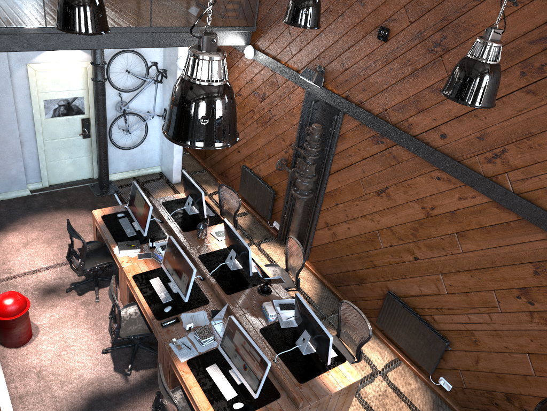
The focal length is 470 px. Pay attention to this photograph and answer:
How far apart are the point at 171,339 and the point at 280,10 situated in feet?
16.1

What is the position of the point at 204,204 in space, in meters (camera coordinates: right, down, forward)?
(-1.01, -0.01, 6.98)

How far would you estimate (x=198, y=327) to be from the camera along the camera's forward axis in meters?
5.47

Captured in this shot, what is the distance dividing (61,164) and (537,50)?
7567mm

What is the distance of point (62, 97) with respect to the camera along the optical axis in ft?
26.1

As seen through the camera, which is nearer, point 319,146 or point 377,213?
point 377,213

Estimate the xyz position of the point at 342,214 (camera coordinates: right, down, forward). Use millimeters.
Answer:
(1009, 129, 6910)

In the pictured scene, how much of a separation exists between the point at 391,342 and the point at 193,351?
2926mm

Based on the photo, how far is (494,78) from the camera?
3.68 meters

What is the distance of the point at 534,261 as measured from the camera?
187 inches

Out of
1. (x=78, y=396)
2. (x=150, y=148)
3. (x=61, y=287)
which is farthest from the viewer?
(x=150, y=148)

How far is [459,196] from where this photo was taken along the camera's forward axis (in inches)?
208

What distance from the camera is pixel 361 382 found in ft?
19.9

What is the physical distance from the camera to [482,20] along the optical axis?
183 inches

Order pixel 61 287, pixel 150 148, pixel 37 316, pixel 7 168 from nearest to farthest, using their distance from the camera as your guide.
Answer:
pixel 37 316 → pixel 61 287 → pixel 7 168 → pixel 150 148

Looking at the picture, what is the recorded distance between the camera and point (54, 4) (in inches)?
229

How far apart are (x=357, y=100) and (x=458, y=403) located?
13.3 ft

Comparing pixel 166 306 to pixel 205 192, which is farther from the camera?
pixel 205 192

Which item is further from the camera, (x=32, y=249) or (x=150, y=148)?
(x=150, y=148)

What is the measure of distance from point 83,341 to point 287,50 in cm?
494

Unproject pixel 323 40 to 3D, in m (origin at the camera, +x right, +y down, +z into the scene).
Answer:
(0.69, -2.24, 6.47)

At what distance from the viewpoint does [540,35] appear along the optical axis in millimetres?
4254

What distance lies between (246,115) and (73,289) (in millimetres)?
4033
